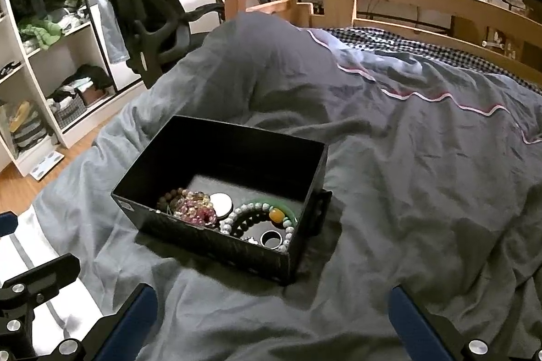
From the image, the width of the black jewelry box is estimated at one hundred twenty-eight millimetres.
